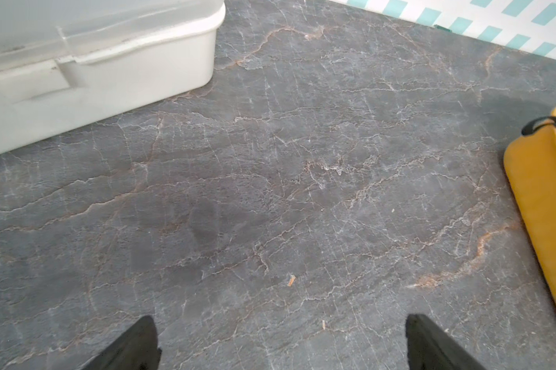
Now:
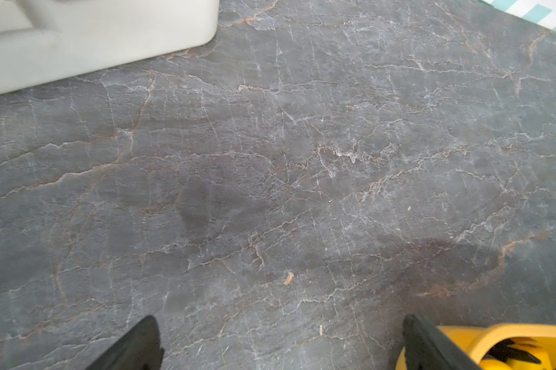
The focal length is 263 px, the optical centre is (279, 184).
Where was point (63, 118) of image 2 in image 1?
[87, 157]
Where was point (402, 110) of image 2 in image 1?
[378, 126]
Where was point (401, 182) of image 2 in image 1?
[384, 188]
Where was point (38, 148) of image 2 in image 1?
[68, 185]
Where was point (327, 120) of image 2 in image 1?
[313, 140]
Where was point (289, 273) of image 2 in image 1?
[291, 275]
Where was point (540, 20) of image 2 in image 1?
[493, 38]
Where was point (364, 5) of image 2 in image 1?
[337, 40]
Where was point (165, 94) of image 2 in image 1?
[173, 130]
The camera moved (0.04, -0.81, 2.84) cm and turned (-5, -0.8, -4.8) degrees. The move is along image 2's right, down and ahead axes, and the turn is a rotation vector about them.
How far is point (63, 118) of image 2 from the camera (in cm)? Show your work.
Same point in image 1: (87, 157)
Lens distortion: small
With the camera's turn undone = (87, 157) rotated by (5, 0.8, 4.8) degrees = (94, 118)
Disparity in x = 94 − 63 = 31 px
Pixels from centre = 94 − 279 = -185 px
Depth = (focal length × move right − pixels from centre × move ahead) / disparity = (263 × 0.04 − (-185) × 2.84) / 31 = (10.52 − (-525.4)) / 31 = 535.92 / 31 = 17.3 cm
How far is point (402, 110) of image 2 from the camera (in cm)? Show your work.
Same point in image 1: (378, 126)
Lens distortion: small
With the camera's turn undone = (378, 126) rotated by (5, 0.8, 4.8) degrees = (390, 110)
Disparity in x = 390 − 402 = -12 px
Pixels from centre = 390 − 279 = 111 px
Depth = (focal length × move right − pixels from centre × move ahead) / disparity = (263 × 0.04 − 111 × 2.84) / (-12) = (10.52 − 315.24) / (-12) = -304.72 / (-12) = 25.4 cm
